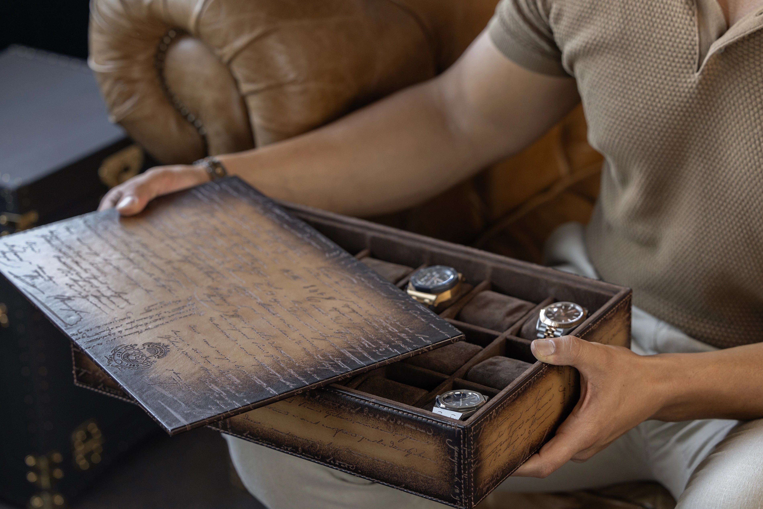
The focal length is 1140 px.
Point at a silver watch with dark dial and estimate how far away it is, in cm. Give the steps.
Location: (559, 319)
Opposite edges: (535, 329), (585, 308)
Size in the image = sqrt((585 - 535)**2 + (329 - 308)**2) = 54 px
Actual size ~ 4.0 cm
Distance = focal length * actual size / size in the image = 1140 * 4.0 / 54 = 84.4 cm
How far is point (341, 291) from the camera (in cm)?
84.3
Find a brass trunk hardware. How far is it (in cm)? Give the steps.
Location: (87, 445)
Opposite edges: (85, 469), (88, 420)
Size in the image = sqrt((88 - 85)**2 + (469 - 420)**2) = 49 px
Actual size ~ 5.8 cm
Distance = focal length * actual size / size in the image = 1140 * 5.8 / 49 = 134.9 cm
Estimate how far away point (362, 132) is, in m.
1.094
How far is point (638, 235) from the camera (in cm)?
99.6
